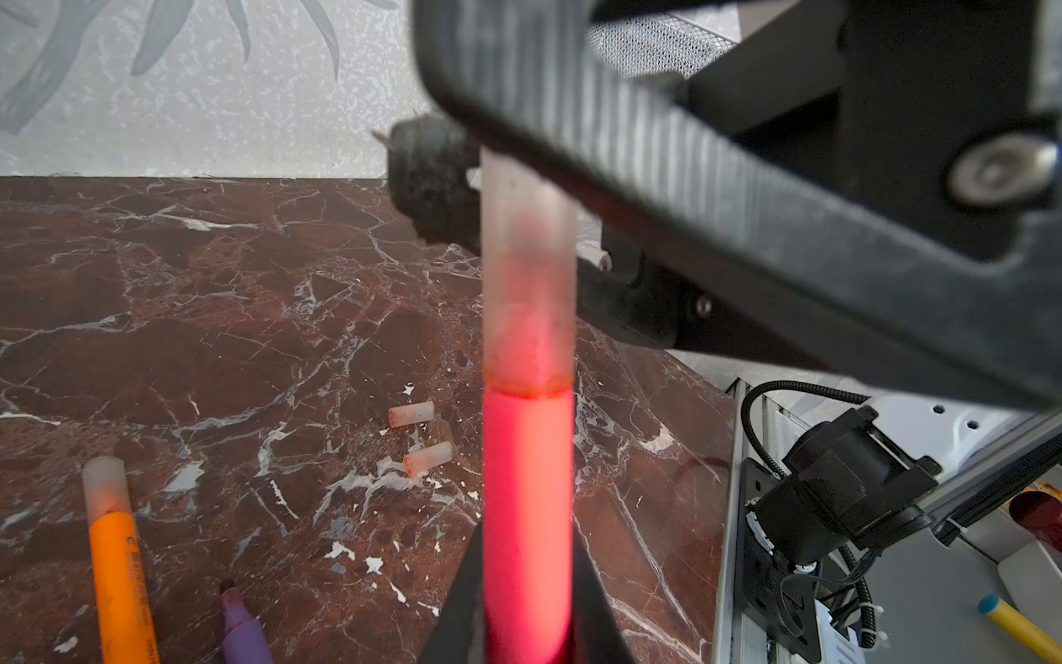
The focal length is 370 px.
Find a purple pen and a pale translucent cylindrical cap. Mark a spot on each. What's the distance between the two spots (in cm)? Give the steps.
Purple pen: at (241, 634), depth: about 17.8 cm
Pale translucent cylindrical cap: at (105, 471), depth: about 20.3 cm
Gap across the image: about 11.4 cm
Depth gap = 20.3 - 17.8 = 2.5 cm
Total distance = sqrt(gap across the image^2 + depth gap^2) = sqrt(11.4^2 + 2.5^2) = 11.7 cm
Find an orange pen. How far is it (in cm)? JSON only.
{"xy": [127, 630], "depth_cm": 16.4}
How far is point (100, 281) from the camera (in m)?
0.302
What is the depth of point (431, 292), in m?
0.478
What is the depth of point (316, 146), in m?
0.603
